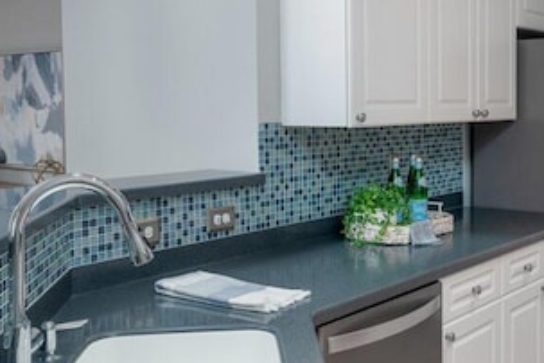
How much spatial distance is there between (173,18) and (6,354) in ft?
5.40

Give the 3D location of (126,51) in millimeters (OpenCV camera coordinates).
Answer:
(-569, -522, 2892)

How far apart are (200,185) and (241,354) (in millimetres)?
736

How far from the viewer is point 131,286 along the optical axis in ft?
6.84

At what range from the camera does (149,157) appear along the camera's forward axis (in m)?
2.84

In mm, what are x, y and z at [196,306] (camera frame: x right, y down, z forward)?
(-182, 310, 1862)

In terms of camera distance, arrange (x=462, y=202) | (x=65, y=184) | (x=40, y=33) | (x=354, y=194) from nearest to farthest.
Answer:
(x=65, y=184) < (x=354, y=194) < (x=462, y=202) < (x=40, y=33)

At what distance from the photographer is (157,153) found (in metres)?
2.82

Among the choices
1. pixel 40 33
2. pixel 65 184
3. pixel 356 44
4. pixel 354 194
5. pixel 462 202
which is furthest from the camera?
pixel 40 33

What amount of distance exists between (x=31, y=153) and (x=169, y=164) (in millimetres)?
3345

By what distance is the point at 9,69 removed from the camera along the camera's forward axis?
19.6 feet

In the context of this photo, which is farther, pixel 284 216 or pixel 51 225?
pixel 284 216

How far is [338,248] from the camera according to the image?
8.18ft

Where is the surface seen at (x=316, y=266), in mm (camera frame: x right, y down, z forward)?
(144, 263, 2233)

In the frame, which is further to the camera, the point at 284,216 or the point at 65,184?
the point at 284,216

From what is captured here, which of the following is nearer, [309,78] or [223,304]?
[223,304]

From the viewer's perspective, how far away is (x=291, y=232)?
8.51ft

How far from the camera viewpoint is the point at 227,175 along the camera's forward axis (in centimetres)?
242

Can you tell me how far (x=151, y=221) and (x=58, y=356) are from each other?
722 mm

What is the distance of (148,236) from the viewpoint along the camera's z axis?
218 centimetres

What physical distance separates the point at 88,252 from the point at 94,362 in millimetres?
518

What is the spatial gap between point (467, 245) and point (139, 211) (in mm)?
1129

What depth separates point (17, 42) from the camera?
19.6 ft
